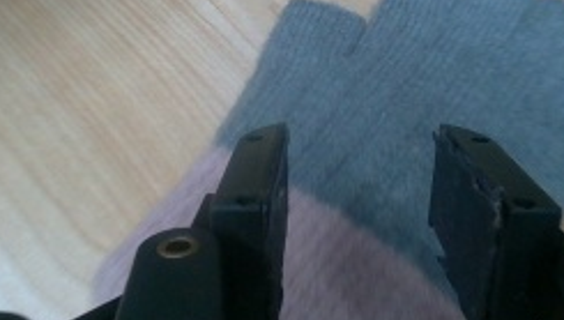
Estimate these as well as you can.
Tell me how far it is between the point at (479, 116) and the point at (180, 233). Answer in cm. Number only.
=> 10.3
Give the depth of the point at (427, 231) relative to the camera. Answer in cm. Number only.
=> 11.0
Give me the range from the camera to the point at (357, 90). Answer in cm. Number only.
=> 15.1
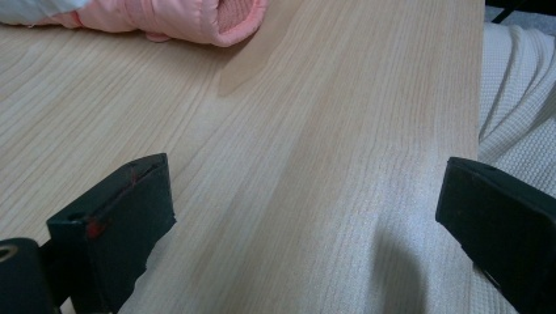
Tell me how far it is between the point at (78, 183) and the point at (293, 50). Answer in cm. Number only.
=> 13.1
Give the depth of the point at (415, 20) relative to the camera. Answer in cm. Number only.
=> 18.5
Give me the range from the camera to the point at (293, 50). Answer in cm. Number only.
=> 17.0
